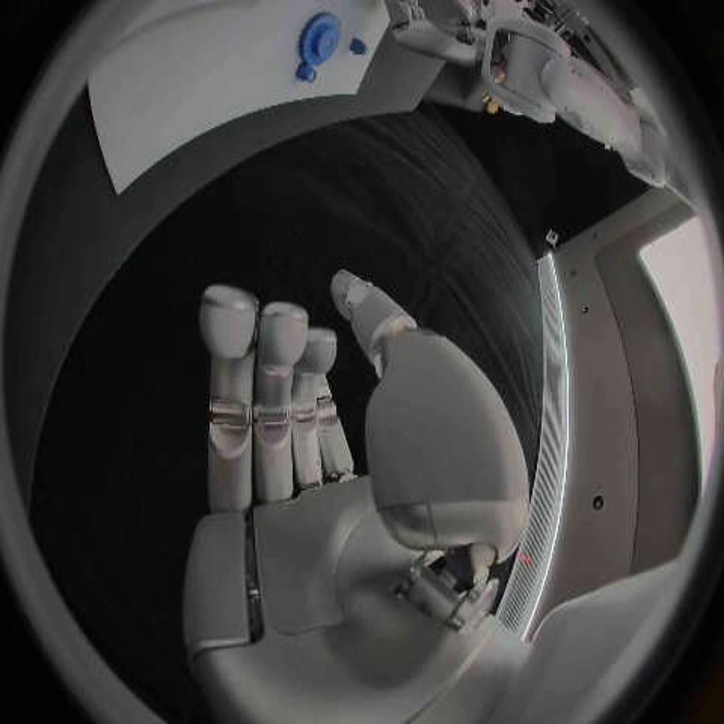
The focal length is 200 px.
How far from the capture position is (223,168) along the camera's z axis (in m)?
0.18

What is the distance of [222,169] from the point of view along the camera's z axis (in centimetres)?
18.0

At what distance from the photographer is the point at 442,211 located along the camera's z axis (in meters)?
1.06
